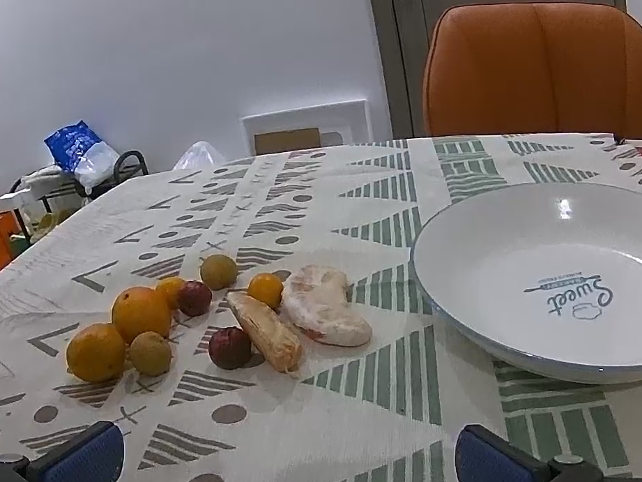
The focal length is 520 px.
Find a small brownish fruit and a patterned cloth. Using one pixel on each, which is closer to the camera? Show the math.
Small brownish fruit: pixel (231, 347), depth ≈ 30.1 cm
Patterned cloth: pixel (327, 467), depth ≈ 22.8 cm
Comparison: 22.8 < 30.1
Answer: patterned cloth
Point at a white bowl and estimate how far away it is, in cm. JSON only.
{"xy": [583, 284], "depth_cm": 29.1}
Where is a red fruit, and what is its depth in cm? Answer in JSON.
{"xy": [196, 296], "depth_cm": 35.7}
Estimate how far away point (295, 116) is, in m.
1.78
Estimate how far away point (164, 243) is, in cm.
47.1
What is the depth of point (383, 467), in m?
0.22
